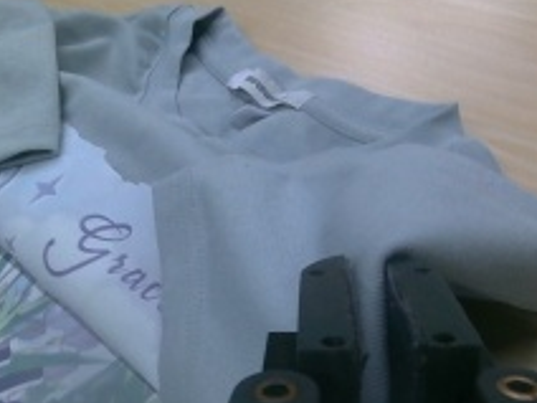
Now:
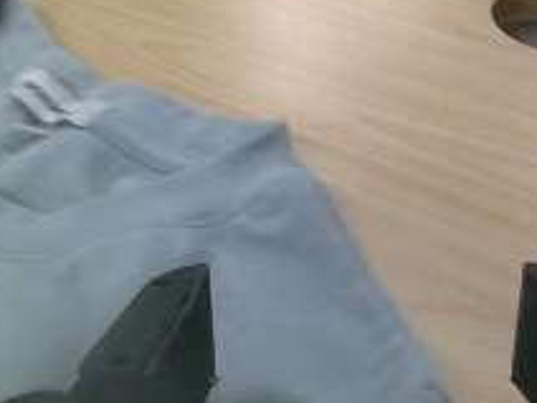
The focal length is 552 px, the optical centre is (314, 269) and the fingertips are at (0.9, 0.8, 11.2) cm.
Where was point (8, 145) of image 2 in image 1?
[237, 123]
